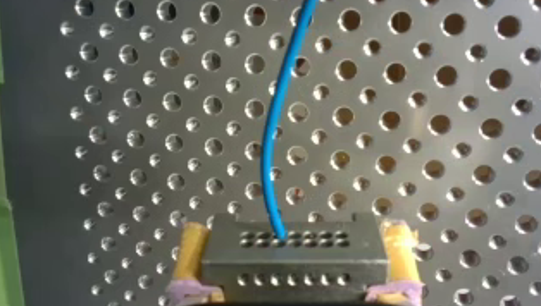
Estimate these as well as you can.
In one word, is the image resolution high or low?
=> Low
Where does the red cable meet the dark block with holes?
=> The cable is blue, not red.
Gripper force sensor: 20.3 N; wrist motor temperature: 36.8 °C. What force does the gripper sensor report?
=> The gripper force sensor reports 20.3 N.
Calculate the distance from the perforated bench at (481,119) to the surface at (481,263).
=> 6.6 centimeters.
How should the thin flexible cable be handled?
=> Grip it gently and avoid sharp bends.
